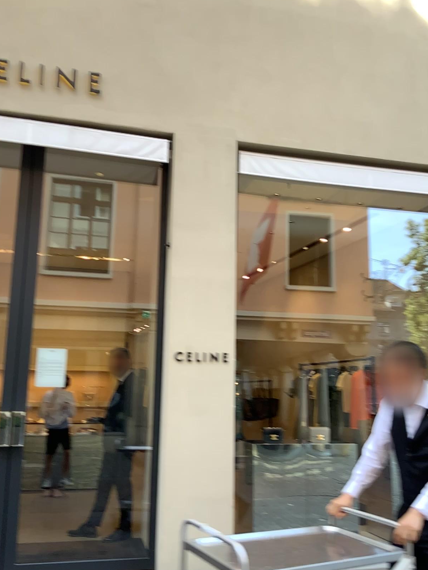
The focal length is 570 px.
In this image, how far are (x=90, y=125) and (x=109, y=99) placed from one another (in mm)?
408

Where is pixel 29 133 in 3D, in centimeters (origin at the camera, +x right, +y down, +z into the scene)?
(-141, -116, 442)

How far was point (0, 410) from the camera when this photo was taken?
427cm

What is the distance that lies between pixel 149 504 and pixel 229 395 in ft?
3.31

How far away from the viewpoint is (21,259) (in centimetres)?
455

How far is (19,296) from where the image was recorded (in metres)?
4.44

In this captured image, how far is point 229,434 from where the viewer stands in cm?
441

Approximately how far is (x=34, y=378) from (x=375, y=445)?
8.93 ft

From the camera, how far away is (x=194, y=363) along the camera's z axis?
14.5ft

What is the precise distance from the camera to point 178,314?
448 centimetres

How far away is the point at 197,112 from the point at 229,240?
1184mm

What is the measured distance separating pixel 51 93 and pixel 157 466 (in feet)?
10.1

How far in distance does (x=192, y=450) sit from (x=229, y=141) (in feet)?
8.45

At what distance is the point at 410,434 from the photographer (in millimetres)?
2719

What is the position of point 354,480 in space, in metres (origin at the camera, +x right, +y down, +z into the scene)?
(0.74, 1.02, 2.94)

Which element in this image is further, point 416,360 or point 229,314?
point 229,314

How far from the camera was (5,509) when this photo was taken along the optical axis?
13.6ft

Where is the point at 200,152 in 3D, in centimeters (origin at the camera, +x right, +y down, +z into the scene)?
(-12, -111, 479)

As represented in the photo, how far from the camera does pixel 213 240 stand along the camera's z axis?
465 centimetres
